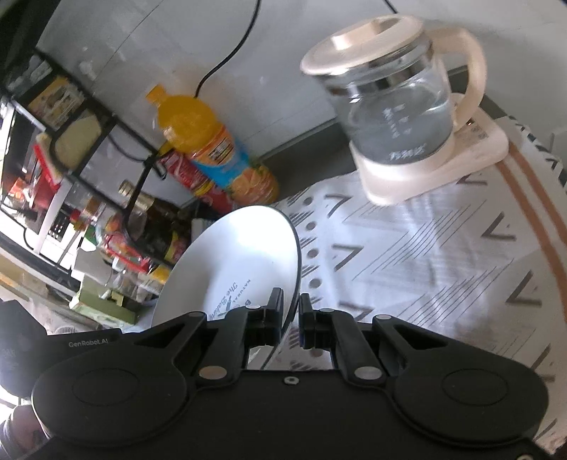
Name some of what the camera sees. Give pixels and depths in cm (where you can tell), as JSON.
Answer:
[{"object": "glass kettle", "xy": [397, 103]}, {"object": "cloth", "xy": [425, 248], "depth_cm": 27.6}]

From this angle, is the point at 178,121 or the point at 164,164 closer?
the point at 178,121

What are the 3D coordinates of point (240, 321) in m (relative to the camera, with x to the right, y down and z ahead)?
(-0.018, 0.030, 0.086)

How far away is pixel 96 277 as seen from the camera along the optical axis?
1.583 feet

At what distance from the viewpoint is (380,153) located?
287 millimetres

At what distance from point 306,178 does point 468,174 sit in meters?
0.264

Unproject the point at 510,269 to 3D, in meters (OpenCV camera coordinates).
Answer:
(0.231, 0.037, 0.205)

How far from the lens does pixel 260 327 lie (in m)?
0.095

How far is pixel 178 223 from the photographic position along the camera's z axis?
1.519ft

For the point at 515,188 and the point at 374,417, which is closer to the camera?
the point at 374,417

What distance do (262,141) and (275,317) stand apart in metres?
0.415

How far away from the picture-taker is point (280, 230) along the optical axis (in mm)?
177

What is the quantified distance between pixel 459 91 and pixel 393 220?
0.283 metres

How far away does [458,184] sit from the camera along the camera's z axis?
0.935 ft

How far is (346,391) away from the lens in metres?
0.050

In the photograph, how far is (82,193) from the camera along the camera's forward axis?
1.539ft

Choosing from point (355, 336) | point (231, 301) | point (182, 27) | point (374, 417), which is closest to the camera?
point (374, 417)

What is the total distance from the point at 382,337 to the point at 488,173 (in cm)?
31.5
